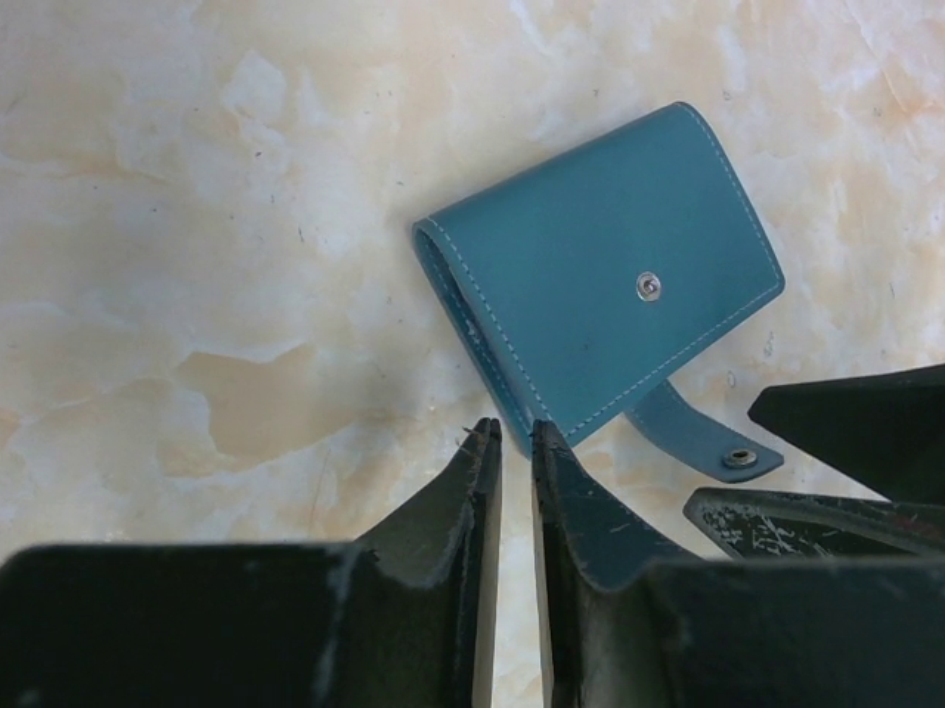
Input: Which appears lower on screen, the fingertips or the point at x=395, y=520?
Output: the point at x=395, y=520
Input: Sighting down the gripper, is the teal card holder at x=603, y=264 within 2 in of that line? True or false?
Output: true
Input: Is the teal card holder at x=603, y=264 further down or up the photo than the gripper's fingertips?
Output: up
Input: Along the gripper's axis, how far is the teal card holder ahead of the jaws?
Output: 2.2 in
